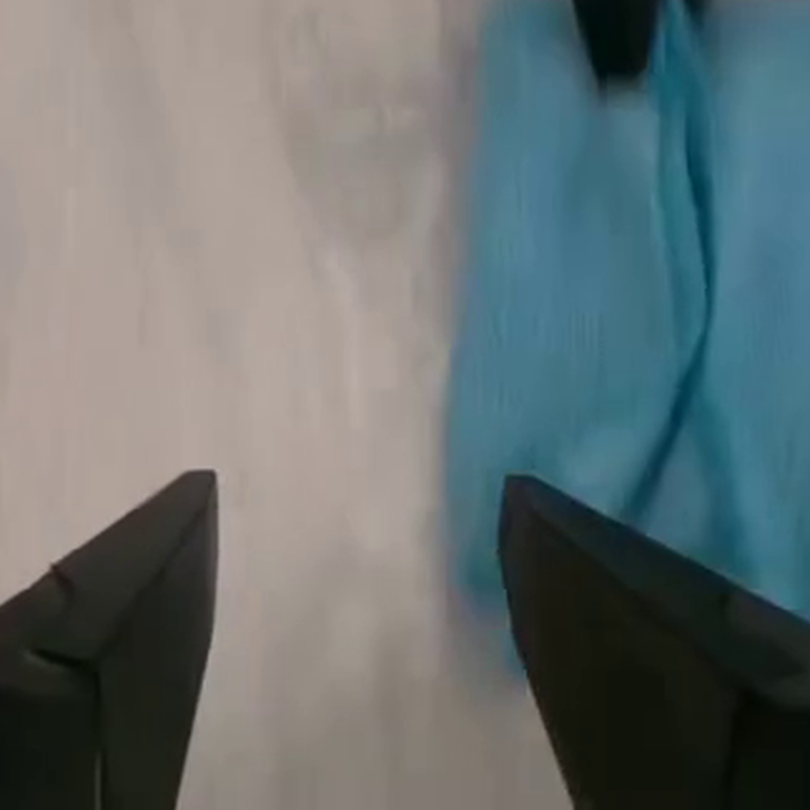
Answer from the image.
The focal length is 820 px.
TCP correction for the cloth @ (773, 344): Right: 0.09 m, up: 0.00 m
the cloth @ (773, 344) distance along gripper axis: 0.06 m
